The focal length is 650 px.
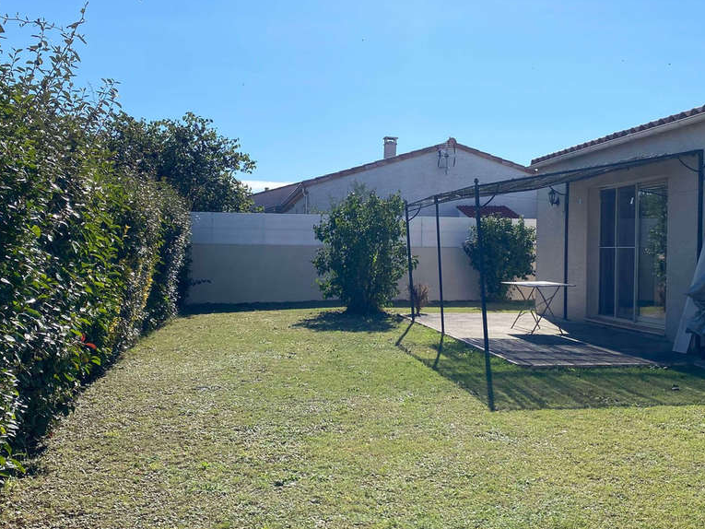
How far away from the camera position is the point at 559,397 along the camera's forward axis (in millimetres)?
6261

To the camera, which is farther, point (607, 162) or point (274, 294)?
point (274, 294)

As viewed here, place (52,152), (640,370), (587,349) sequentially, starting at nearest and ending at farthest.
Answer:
(52,152) < (640,370) < (587,349)

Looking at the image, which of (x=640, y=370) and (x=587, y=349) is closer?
(x=640, y=370)

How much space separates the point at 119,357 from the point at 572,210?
885 centimetres

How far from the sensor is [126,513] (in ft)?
12.0

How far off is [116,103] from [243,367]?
3.44 m

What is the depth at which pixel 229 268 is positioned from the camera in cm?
1669

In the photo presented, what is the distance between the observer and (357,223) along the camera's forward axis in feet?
45.6

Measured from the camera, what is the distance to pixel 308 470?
4.31m

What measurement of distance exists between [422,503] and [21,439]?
8.84 ft

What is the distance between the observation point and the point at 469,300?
1840 cm

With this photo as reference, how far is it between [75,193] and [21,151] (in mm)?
1090

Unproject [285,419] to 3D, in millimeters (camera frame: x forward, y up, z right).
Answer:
(5536, -1328, -572)

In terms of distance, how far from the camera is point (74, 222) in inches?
182

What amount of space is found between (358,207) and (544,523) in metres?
10.8

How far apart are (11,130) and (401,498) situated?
10.0 feet

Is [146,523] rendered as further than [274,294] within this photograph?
No

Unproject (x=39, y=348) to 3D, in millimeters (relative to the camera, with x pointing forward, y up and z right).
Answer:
(4149, -533, -1973)

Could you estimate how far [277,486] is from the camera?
404cm

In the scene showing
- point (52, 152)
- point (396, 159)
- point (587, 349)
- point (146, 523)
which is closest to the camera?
point (146, 523)

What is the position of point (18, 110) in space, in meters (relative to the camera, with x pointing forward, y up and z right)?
(3.84, 0.89, -1.93)

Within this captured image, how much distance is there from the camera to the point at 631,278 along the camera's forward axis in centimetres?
1116
